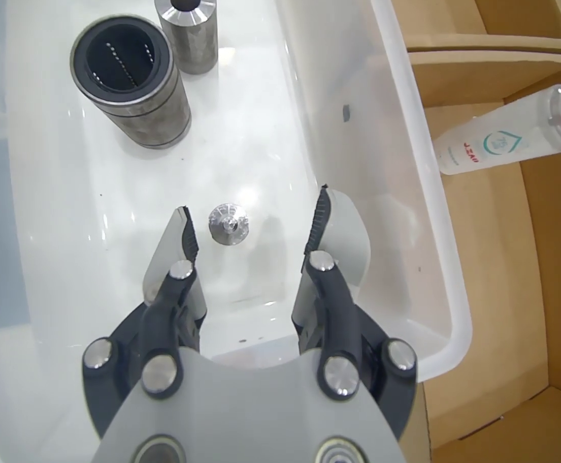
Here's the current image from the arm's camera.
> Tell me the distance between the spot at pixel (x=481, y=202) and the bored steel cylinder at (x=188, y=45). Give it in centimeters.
28.1 cm
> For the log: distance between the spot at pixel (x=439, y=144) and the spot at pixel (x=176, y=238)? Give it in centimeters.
21.7 cm
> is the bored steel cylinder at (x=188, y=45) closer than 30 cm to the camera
yes
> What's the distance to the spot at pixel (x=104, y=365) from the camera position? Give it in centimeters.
6.3 cm
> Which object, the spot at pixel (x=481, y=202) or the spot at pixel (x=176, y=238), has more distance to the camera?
the spot at pixel (x=481, y=202)
